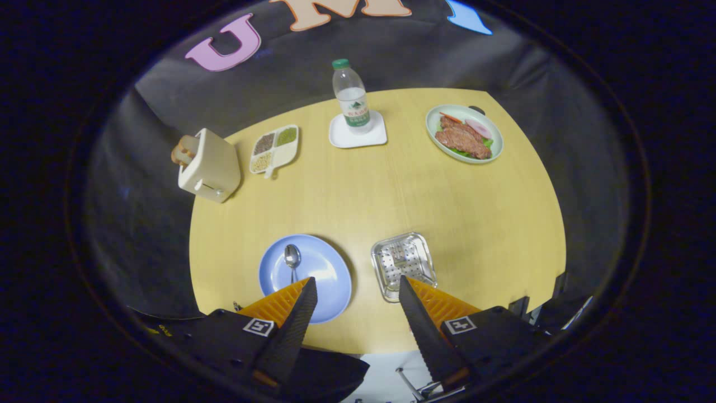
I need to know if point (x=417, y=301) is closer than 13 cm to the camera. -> yes
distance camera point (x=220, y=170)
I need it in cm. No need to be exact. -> 37 cm.
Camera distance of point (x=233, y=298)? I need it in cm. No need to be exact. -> Its depth is about 33 cm.
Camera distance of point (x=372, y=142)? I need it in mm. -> Close to 402 mm.
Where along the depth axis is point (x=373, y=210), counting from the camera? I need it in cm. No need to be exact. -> Its depth is about 36 cm.
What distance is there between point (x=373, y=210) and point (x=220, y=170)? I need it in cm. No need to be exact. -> About 42 cm.
